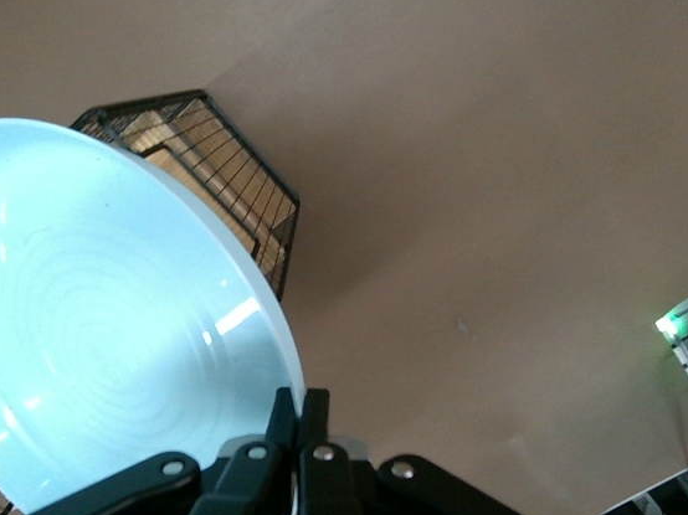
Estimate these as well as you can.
The distance from the camera to the point at (457,109) is 50.7cm.
The distance from the camera to the plate at (86,343) is 18.7cm.
The point at (307,169) is at a depth of 52.8cm.
Out of the point at (395,45) and the point at (308,374), the one further from the camera is the point at (308,374).
